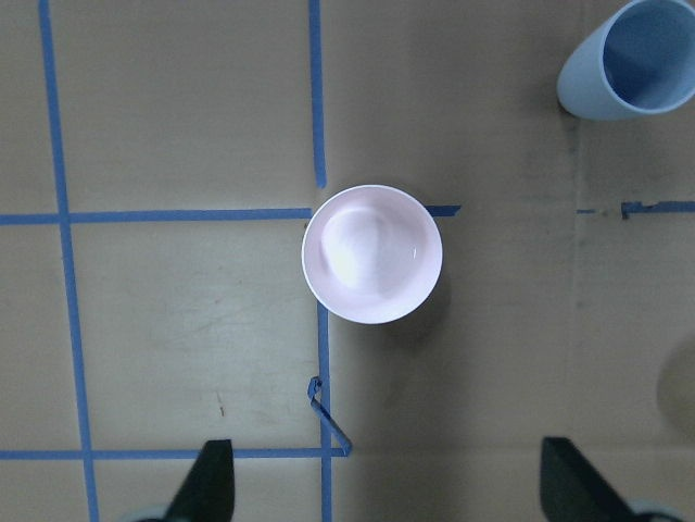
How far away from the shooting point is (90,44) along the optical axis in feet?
1.459

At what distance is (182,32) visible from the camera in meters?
0.443

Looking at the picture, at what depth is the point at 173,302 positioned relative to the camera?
0.479 metres

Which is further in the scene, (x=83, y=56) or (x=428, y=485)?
(x=428, y=485)

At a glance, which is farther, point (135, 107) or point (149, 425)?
point (149, 425)

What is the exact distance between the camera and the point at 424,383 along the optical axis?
0.489 metres

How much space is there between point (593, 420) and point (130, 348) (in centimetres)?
45.6

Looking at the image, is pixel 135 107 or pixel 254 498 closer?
pixel 135 107

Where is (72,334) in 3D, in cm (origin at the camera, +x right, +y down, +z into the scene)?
(-26.7, 6.8, 48.3)

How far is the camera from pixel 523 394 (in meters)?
0.491

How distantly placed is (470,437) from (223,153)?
0.361m

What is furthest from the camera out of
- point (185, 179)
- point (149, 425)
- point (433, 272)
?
point (149, 425)

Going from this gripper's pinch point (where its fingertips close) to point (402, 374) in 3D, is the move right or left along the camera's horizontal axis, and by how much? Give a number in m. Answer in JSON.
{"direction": "right", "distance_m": 0.038}

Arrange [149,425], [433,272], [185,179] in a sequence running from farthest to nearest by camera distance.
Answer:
1. [149,425]
2. [185,179]
3. [433,272]

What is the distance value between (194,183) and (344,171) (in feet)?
0.453

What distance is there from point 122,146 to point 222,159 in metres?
0.091

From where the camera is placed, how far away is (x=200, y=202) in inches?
18.31

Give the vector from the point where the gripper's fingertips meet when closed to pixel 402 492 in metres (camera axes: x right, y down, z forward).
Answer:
(0.040, 0.173, 0.346)

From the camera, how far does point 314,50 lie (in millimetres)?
445

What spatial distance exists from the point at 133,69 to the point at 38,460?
39.3cm

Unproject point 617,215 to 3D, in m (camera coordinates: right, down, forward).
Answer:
(0.247, -0.044, 0.466)

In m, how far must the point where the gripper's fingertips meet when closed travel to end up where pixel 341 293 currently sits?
0.303

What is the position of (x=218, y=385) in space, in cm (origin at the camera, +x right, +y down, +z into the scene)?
(-12.8, 11.9, 49.0)

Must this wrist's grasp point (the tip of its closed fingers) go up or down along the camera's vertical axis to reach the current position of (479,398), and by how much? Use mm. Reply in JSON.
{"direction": "down", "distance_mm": 75}

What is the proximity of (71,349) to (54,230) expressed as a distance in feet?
0.380

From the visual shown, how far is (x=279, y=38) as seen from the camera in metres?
0.444

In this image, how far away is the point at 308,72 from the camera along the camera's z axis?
44.8cm
